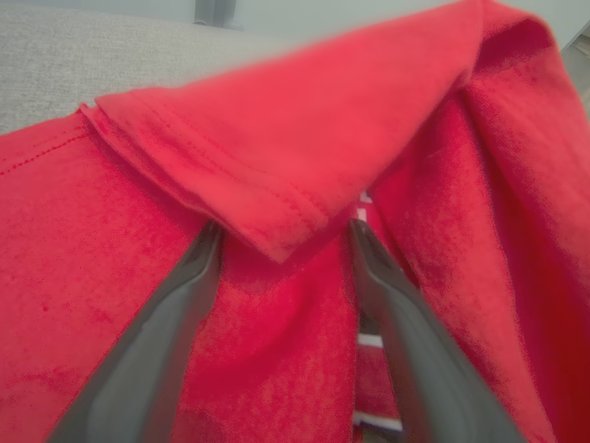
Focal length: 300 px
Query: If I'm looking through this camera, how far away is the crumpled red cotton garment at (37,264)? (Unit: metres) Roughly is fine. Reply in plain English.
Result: The crumpled red cotton garment at (37,264) sits about 0.09 metres away.
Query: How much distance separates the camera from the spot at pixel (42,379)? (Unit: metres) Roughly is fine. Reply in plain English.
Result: Looks like 0.07 metres.
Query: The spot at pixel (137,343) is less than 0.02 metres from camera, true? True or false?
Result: False
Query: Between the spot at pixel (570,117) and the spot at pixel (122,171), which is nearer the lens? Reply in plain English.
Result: the spot at pixel (570,117)
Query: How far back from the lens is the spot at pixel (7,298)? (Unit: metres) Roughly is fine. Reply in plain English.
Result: The camera is 0.08 metres from the spot at pixel (7,298).
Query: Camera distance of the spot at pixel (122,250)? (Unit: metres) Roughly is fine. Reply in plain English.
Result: 0.10 metres, roughly.
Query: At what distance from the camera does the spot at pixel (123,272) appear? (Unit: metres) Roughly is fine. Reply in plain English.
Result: Estimated at 0.10 metres.
